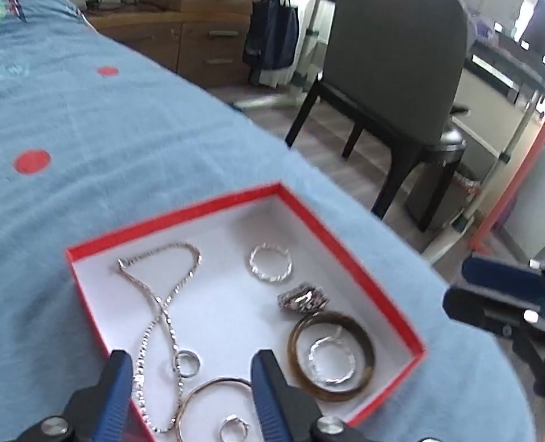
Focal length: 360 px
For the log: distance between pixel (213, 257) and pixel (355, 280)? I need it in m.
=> I'd say 0.124 metres.
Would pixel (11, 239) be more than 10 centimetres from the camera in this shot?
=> Yes
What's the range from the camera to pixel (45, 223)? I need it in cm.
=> Close to 27.4 centimetres.
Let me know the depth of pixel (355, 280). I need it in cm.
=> The camera is 29.8 centimetres from pixel (355, 280).
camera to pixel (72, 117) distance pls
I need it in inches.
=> Maybe 16.4 inches.
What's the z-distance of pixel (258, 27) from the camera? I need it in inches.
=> It's 56.3 inches away.
